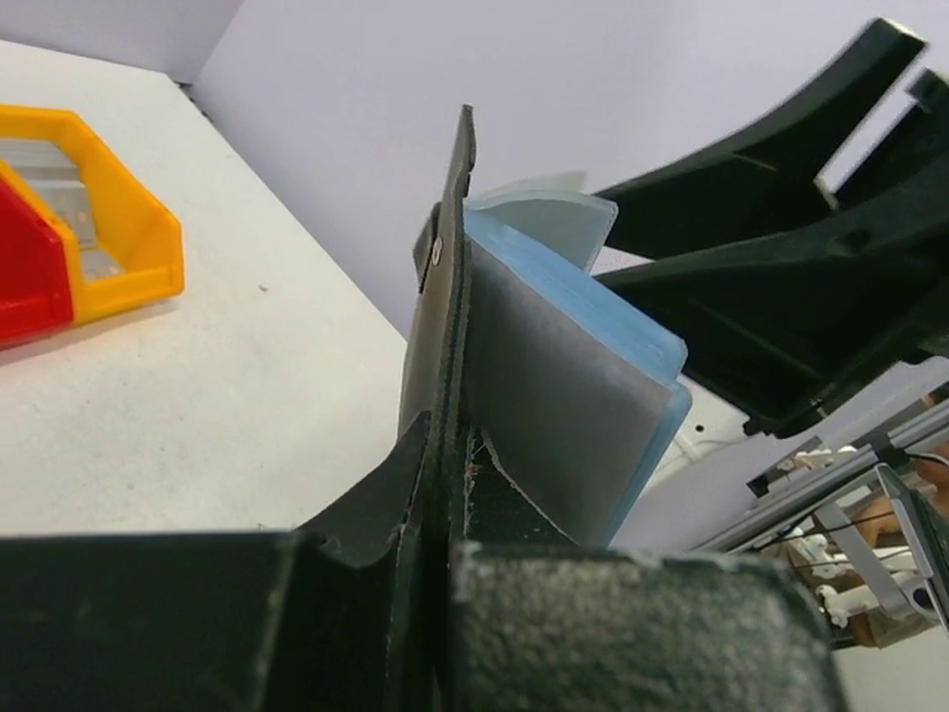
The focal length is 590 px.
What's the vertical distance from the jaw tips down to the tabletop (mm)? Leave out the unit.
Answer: 329
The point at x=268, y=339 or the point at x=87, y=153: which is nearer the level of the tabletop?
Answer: point at x=268, y=339
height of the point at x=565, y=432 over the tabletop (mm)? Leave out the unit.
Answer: 360
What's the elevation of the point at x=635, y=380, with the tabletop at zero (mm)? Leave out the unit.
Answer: 380
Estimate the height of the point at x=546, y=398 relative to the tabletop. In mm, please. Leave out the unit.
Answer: 362
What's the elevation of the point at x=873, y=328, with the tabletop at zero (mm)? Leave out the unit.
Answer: 420
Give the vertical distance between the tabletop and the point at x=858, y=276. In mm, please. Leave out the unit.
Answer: 425
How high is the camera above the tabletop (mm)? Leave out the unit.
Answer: 405
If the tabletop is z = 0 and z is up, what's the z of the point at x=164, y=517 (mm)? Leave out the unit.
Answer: 0
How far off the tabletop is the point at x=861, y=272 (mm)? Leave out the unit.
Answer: 426
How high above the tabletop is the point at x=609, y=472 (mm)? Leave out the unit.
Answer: 363
